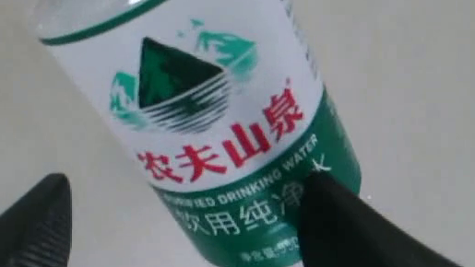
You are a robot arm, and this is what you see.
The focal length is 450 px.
the label L-R distance from jaws: right by 0.4 centimeters
